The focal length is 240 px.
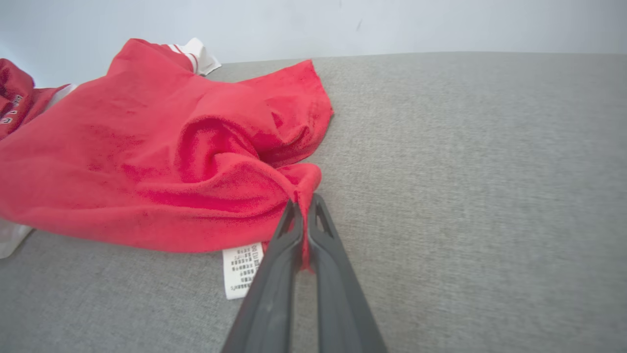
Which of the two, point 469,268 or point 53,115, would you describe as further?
point 53,115

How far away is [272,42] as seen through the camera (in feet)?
1.600

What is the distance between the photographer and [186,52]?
0.313 metres

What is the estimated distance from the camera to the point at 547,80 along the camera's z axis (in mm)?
193

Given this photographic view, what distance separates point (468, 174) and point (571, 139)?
0.078m

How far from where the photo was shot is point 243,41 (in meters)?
0.501

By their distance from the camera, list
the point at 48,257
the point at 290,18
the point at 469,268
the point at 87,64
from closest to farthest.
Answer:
the point at 469,268 < the point at 48,257 < the point at 290,18 < the point at 87,64

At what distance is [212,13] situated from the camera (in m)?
0.478

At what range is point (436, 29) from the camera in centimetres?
39.6

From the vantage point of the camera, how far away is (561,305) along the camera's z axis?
0.308 feet

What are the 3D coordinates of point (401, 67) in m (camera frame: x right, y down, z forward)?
(0.093, -0.134, 0.247)

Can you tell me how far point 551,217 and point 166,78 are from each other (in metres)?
0.343

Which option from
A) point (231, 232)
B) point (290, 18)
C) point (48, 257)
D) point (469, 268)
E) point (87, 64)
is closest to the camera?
point (469, 268)

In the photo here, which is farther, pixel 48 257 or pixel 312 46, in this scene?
pixel 312 46

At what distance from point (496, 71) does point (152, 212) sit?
301mm

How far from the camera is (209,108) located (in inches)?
5.42

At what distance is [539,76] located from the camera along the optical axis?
7.84 inches

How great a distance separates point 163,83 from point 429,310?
30.9 centimetres

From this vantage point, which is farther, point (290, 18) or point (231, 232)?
point (290, 18)

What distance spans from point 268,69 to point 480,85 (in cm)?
23.7

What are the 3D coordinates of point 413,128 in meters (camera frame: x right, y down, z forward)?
(0.073, -0.049, 0.173)

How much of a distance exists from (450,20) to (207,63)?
1.300ft

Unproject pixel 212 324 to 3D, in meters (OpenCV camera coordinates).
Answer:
(-0.050, 0.064, 0.116)
